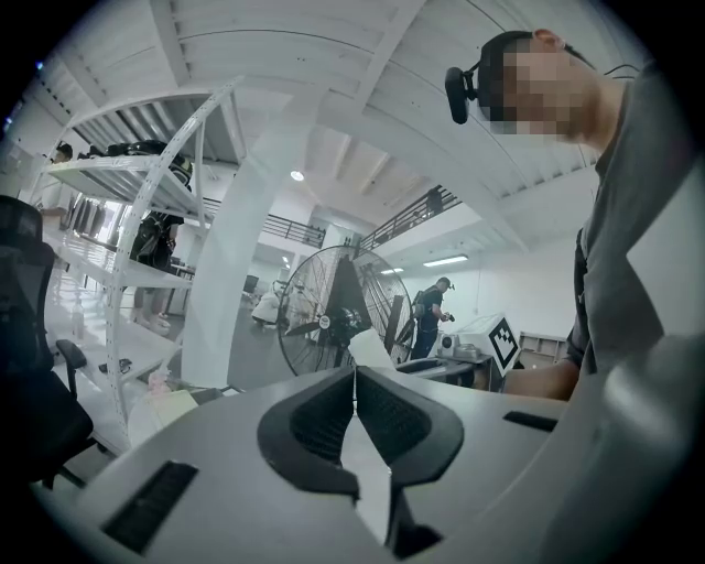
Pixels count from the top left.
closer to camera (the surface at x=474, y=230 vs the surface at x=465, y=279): The surface at x=474, y=230
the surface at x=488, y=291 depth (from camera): 2.6 meters
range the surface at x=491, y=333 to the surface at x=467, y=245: 3.6 meters
